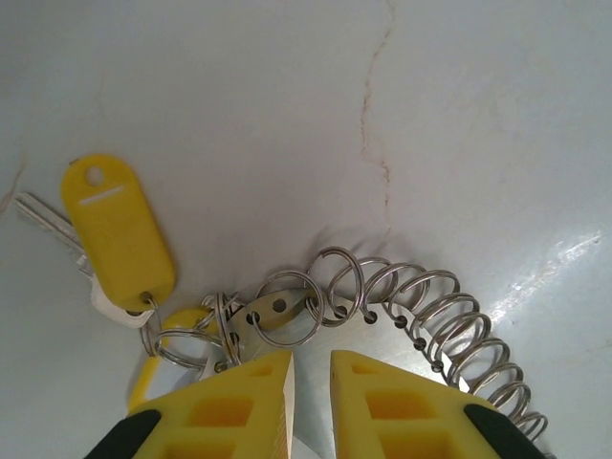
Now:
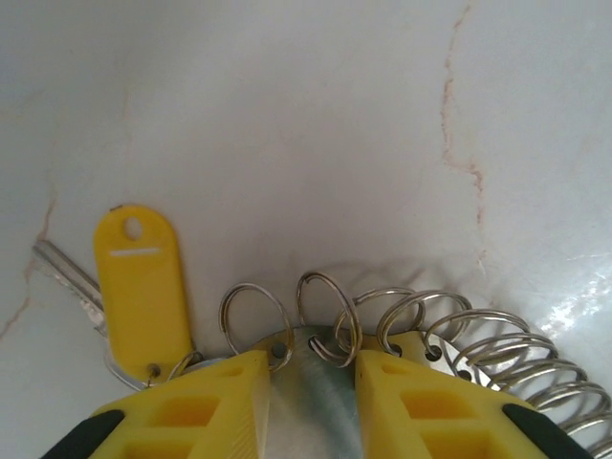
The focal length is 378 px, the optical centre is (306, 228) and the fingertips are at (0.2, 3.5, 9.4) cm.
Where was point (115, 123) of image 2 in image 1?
[90, 100]
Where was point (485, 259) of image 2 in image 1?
[390, 234]
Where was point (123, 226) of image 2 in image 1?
[85, 176]
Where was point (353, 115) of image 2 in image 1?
[294, 115]
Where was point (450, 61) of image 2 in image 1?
[369, 82]
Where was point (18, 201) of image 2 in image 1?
out of view
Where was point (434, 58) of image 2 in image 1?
[357, 79]
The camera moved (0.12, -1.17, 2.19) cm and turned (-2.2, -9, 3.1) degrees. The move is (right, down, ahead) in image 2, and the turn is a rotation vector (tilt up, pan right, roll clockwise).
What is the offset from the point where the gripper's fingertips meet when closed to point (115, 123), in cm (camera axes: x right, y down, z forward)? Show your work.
Match in image 1: (90, 100)
Lens distortion: small
With the camera's turn undone = (90, 100) rotated by (2.2, 9, -3.1) degrees = (154, 103)
Shift in x = 154 − 115 = 39 px
Pixels from centre = 154 − 306 = -152 px
Depth = (focal length × move right − pixels from centre × move ahead) ÷ shift = (378 × 0.12 − (-152) × 2.19) ÷ 39 = (45.36 − (-332.88)) ÷ 39 = 378.24 ÷ 39 = 9.7 cm
Right of the camera = (x − centre x) × depth ÷ focal length = (115 − 306) × 9.7 ÷ 378 = -4.9 cm
Down from the camera = (y − centre y) × depth ÷ focal length = (123 − 228) × 9.7 ÷ 378 = -2.7 cm
Offset = (right, down, depth) − fingertips = (-4.9, -2.7, 9.7) − (0.2, 3.5, 9.4) = (-5.1, -6.2, 0.3) cm
Between the fingers? no
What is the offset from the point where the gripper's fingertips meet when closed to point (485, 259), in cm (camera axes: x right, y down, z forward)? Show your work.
Match in image 1: (390, 234)
Lens distortion: small
With the camera's turn undone = (390, 234) rotated by (2.2, 9, -3.1) degrees = (455, 213)
Shift in y = 213 − 259 = -46 px
Pixels from centre = 213 − 228 = -15 px
Depth = (focal length × move down − pixels from centre × move ahead) ÷ shift = (378 × (-1.17) − (-15) × 2.19) ÷ (-46) = (-442.26 − (-32.85)) ÷ (-46) = -409.41 ÷ (-46) = 8.9 cm
Right of the camera = (x − centre x) × depth ÷ focal length = (485 − 306) × 8.9 ÷ 378 = 4.2 cm
Down from the camera = (y − centre y) × depth ÷ focal length = (259 − 228) × 8.9 ÷ 378 = 0.7 cm
Offset = (right, down, depth) − fingertips = (4.2, 0.7, 8.9) − (0.2, 3.5, 9.4) = (4.0, -2.8, -0.5) cm
Between the fingers? no
